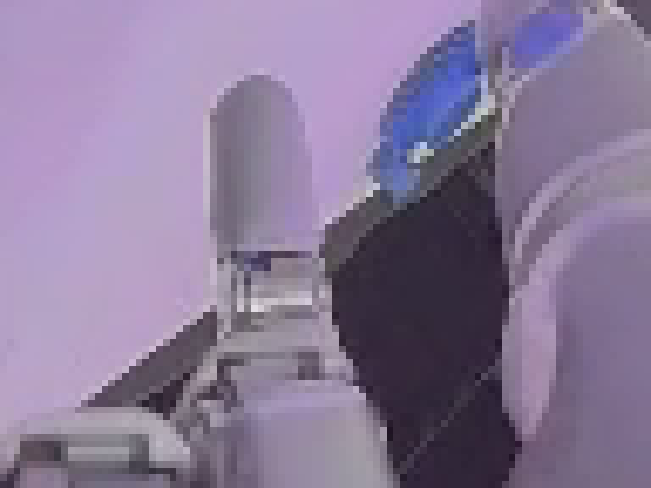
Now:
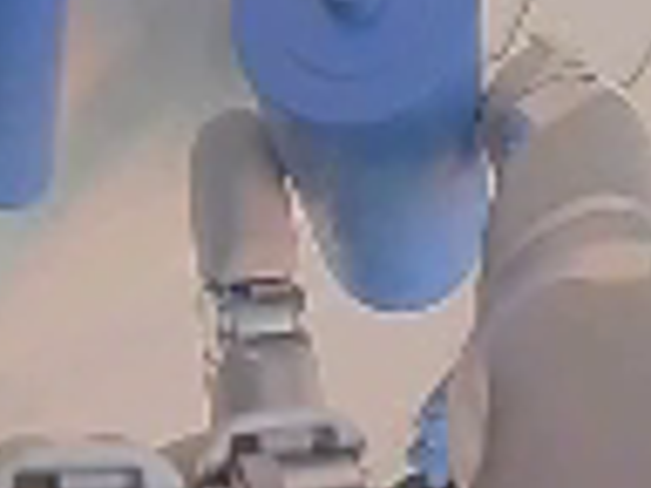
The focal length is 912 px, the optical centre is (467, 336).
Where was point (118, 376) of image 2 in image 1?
out of view
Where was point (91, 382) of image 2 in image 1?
out of view
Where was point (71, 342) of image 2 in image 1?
out of view
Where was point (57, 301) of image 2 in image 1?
out of view
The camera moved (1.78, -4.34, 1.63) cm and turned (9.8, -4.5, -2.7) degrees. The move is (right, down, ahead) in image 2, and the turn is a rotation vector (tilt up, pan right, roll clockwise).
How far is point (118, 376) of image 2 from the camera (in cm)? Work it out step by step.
Same point in image 1: out of view, so can't triangulate
Estimated depth ≈ 19.4 cm
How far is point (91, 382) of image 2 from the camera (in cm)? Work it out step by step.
Same point in image 1: out of view, so can't triangulate
Estimated depth ≈ 18.9 cm
